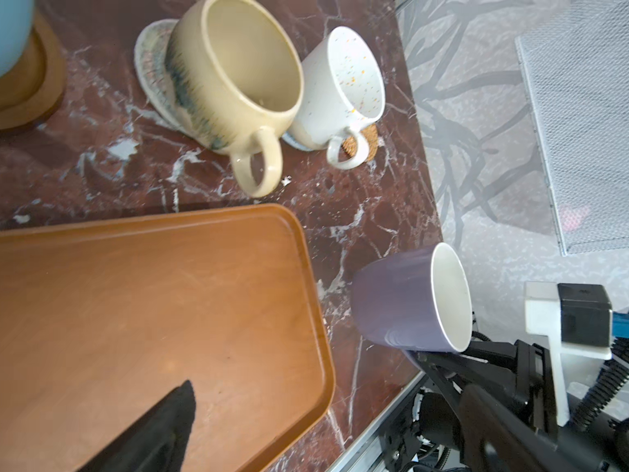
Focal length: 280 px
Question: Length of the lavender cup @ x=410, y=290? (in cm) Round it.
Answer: 11 centimetres

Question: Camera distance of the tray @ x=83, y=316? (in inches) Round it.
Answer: 7 inches

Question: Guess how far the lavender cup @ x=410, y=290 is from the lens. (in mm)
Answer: 226 millimetres

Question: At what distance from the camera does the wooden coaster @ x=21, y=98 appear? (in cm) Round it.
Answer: 18 centimetres

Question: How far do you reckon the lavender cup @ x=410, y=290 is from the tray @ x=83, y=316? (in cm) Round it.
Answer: 24 centimetres

